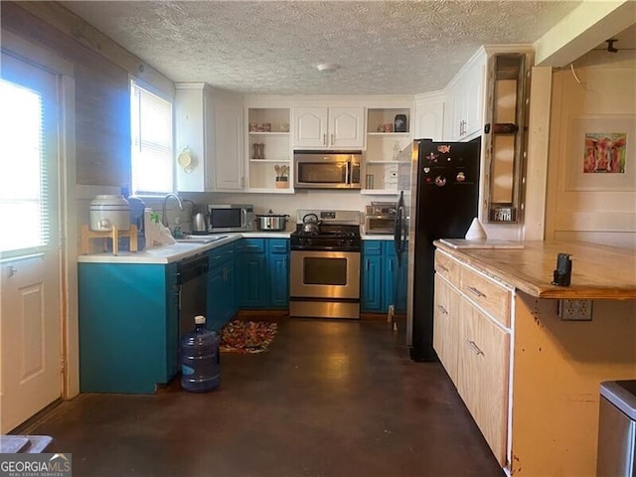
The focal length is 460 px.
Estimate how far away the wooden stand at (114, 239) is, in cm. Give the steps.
Edges: (81, 240), (138, 239)
Real size ≈ 35.8 cm
Size in the image = sqrt((138 - 81)^2 + (240 - 239)^2) = 57 px
Depth = focal length * real size / size in the image = 460 * 35.8 / 57 = 288.9 cm
